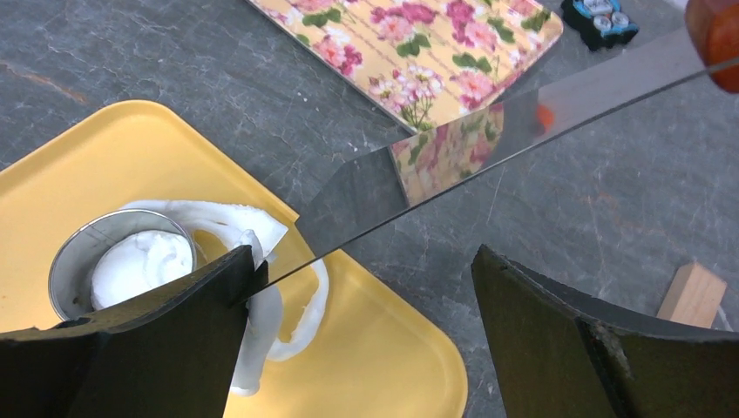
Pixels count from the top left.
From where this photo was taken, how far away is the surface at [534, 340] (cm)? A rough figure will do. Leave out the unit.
9
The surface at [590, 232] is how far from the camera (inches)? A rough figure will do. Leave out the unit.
11
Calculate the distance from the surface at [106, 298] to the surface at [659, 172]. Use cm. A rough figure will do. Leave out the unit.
41
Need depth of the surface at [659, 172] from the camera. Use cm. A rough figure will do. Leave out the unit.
32
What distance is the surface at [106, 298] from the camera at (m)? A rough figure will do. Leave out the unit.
0.21
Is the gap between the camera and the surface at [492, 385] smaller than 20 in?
Yep
